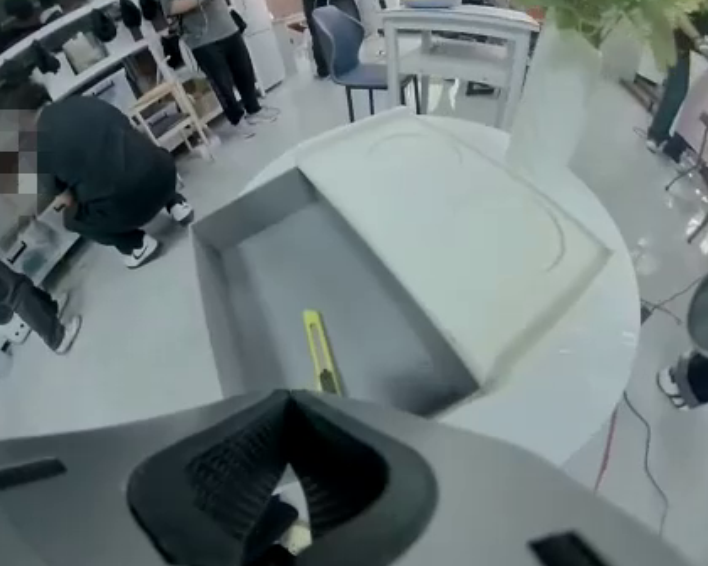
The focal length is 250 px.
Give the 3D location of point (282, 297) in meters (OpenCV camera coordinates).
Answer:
(-0.066, 0.014, 0.227)

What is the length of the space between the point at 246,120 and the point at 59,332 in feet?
7.439

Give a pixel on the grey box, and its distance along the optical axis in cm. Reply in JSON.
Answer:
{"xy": [299, 258], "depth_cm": 24.6}

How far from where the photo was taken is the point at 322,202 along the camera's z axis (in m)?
0.277

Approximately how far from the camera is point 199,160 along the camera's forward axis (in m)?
1.631

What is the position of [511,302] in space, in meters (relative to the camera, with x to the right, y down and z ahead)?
(0.096, 0.012, 0.148)

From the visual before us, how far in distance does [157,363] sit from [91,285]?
2.883ft

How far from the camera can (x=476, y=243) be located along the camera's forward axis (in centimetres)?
17.2

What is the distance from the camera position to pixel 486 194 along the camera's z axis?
0.196 metres

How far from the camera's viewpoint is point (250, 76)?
5.056 feet

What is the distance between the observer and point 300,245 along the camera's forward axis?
0.254 m

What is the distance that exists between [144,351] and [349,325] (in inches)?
46.71

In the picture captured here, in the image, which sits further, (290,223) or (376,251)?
(290,223)

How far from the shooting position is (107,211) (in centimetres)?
72.9

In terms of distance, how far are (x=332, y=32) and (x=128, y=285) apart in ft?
5.790

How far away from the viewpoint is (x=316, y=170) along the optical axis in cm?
21.5

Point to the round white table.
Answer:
(587,334)

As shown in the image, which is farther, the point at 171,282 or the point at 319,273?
the point at 171,282
